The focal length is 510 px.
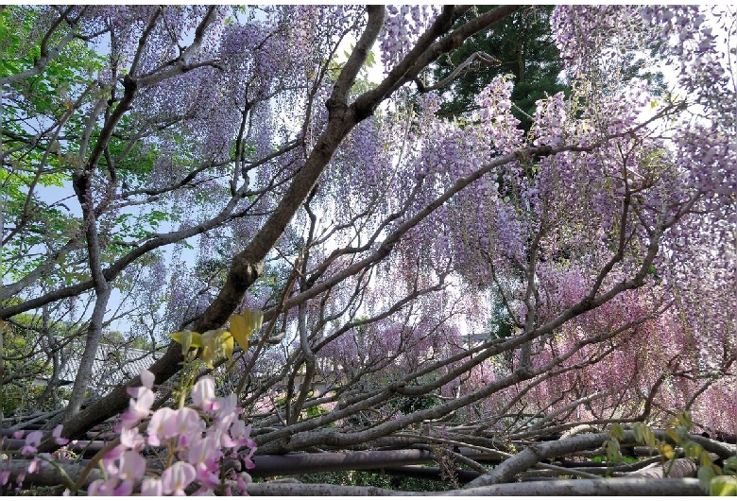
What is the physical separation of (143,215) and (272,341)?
7.55 m

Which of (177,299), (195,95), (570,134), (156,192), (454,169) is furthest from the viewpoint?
(177,299)

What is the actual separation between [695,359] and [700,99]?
1.13 m

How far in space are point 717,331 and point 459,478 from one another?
1200 millimetres

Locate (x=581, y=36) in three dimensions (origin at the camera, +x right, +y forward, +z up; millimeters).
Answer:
(784, 1886, 787)

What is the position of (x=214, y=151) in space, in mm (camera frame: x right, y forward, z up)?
(-1250, 4172, 804)

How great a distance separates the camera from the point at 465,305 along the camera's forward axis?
5668mm

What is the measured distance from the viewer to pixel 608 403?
4234mm

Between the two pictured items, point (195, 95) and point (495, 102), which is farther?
point (195, 95)

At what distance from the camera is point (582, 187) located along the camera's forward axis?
209 cm

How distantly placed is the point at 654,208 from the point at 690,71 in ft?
1.66

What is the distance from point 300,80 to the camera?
361 cm

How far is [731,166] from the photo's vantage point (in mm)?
1652

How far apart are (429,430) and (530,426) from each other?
0.61 meters

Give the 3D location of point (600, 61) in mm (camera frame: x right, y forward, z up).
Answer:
(879, 1941, 714)

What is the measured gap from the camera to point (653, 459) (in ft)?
5.47

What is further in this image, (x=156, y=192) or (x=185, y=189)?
(x=185, y=189)

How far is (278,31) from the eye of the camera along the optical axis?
330 centimetres

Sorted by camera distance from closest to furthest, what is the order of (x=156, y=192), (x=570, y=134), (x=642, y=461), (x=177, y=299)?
(x=642, y=461), (x=570, y=134), (x=156, y=192), (x=177, y=299)

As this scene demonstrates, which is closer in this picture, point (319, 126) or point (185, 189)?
point (319, 126)

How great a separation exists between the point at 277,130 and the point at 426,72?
2.32m

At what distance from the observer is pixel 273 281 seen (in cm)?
686

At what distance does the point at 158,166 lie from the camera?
528cm
